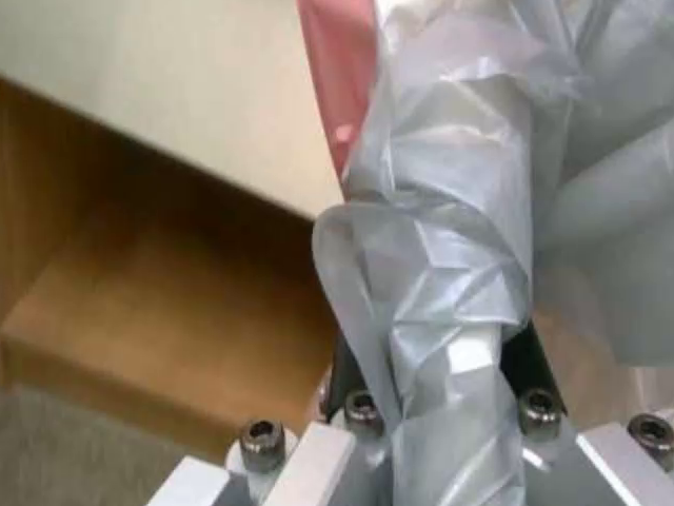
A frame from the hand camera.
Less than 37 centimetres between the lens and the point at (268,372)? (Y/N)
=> N
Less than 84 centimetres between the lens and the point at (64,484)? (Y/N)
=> Y
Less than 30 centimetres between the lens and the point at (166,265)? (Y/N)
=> N
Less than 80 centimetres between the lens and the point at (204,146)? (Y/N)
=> Y
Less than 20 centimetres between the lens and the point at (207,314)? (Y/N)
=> N
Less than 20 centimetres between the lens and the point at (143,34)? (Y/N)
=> N
